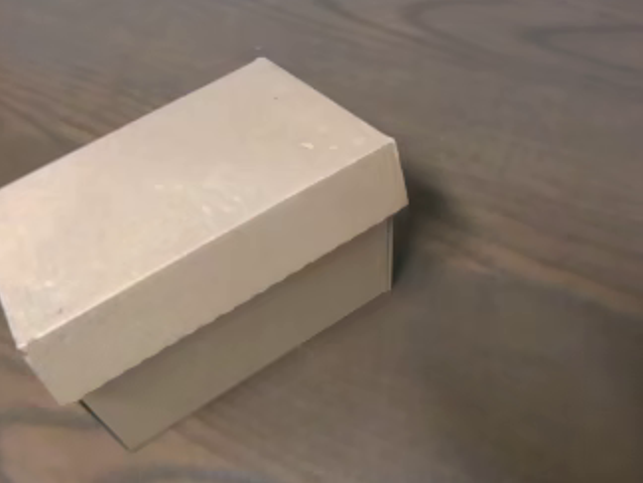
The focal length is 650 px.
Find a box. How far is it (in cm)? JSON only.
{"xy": [191, 241], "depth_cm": 29.0}
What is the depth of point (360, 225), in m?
0.327
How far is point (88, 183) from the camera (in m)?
0.338
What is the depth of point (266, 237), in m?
0.302
